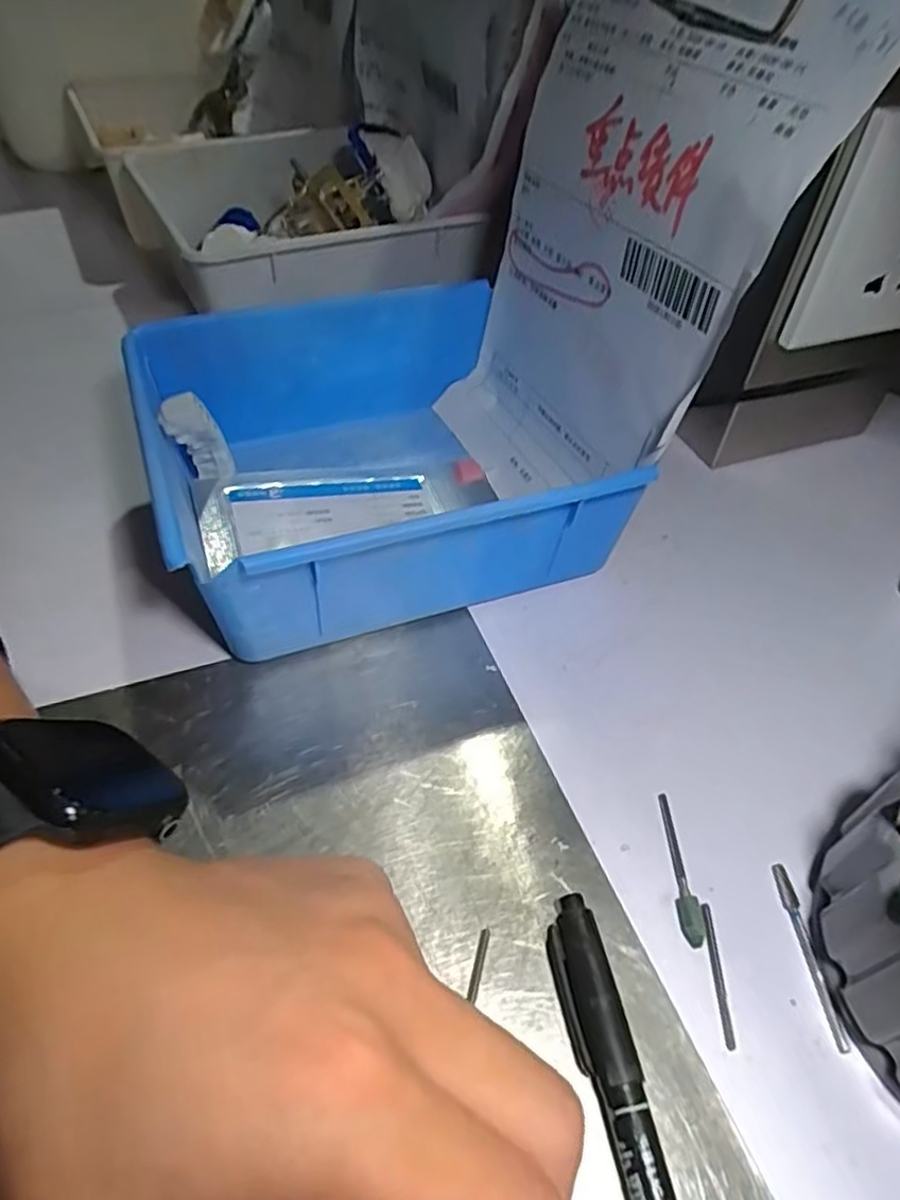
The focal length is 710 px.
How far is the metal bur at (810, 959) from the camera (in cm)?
20.6
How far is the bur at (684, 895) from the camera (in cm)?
22.0
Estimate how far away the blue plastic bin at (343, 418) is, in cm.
29.2
